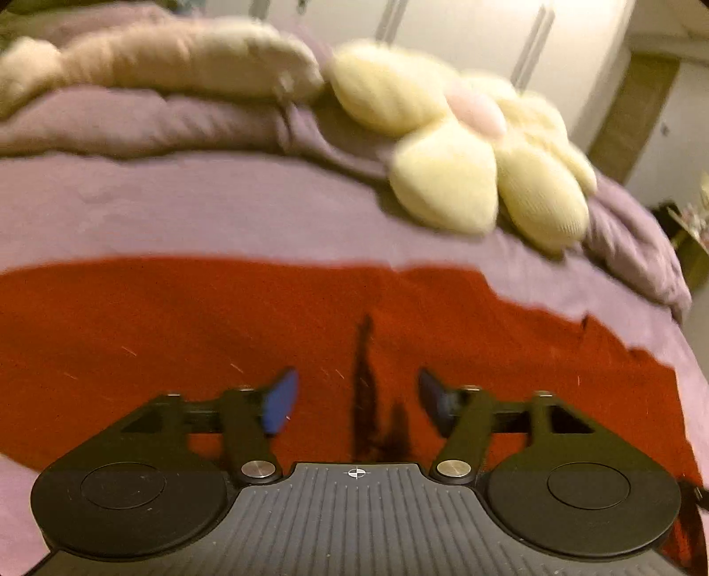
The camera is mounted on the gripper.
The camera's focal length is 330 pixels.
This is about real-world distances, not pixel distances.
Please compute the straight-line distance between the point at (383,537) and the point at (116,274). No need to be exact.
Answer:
About 23 cm, straight-line.
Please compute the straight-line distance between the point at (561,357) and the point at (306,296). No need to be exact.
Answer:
About 23 cm, straight-line.
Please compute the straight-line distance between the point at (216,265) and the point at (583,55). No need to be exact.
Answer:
About 217 cm, straight-line.
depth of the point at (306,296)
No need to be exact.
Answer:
23 cm from the camera.
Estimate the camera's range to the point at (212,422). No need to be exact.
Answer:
Its depth is about 9 cm.
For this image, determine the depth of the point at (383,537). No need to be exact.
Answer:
4 cm.
